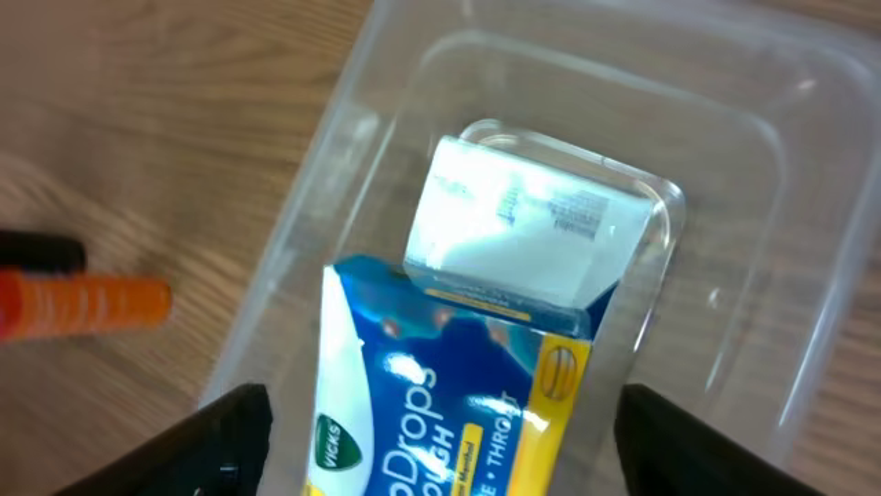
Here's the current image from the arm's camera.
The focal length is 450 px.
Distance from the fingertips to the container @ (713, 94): nineteen centimetres.
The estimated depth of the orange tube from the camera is nineteen centimetres.
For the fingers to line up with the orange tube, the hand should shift sixteen centimetres left.
